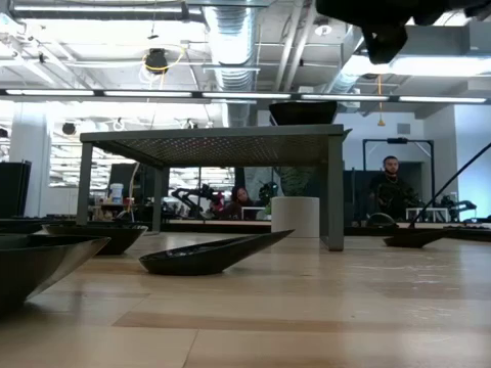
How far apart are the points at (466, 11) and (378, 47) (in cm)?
8.4
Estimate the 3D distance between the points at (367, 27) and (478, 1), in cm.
8.7
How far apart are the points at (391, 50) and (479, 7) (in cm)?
7.4
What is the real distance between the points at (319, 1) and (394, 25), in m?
0.07
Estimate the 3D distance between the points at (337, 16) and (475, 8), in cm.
11.9
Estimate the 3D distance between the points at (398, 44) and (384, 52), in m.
0.01
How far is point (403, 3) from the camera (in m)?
0.26
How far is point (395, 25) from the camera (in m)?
0.29
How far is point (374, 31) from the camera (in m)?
0.30
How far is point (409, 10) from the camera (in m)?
0.30
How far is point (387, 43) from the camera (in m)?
0.35
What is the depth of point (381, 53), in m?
0.34
